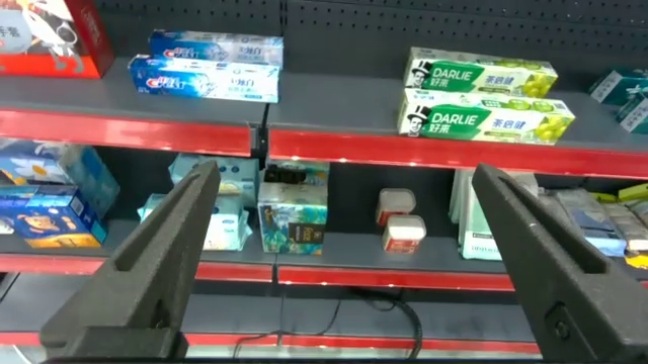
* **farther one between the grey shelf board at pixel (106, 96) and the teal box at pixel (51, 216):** the teal box
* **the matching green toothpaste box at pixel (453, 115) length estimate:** 22.0 centimetres
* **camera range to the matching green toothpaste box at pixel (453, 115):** 42.5 centimetres
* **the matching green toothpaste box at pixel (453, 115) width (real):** 5.8 centimetres
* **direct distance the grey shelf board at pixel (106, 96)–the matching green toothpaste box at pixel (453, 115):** 46.3 centimetres
